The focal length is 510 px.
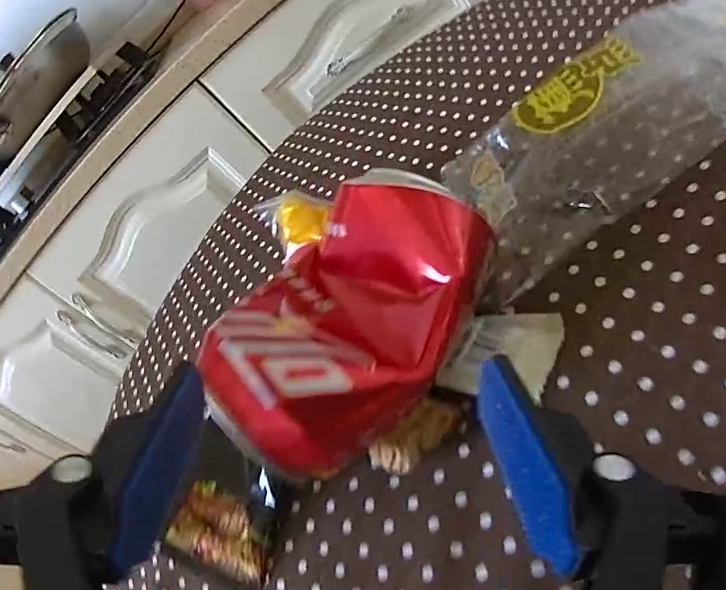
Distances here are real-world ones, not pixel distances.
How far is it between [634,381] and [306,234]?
149 mm

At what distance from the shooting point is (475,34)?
0.30 metres

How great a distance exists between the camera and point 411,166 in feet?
0.86

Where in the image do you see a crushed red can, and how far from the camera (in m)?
(353,337), 0.147 m

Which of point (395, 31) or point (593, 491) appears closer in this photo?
point (593, 491)

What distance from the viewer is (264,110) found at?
0.63 meters

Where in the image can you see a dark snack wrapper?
[219, 526]

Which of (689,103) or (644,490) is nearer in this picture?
(644,490)

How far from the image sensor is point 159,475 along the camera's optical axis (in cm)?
8.5

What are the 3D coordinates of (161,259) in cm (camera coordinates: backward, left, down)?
(-72.2, 30.4, -5.0)

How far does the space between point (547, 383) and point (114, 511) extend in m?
0.13

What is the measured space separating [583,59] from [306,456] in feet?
0.58

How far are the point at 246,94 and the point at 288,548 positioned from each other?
57.8 cm

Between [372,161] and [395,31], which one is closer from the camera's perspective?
[372,161]

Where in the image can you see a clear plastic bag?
(623, 123)

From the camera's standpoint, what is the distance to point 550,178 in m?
0.17

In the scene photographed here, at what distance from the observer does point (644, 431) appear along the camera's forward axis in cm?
12.4

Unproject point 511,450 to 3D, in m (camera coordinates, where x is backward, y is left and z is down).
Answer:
(-0.099, -0.031, 0.033)

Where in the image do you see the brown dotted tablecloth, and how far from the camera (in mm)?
(705,428), 112 mm

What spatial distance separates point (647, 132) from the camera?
0.15 m

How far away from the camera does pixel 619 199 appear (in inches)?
6.19
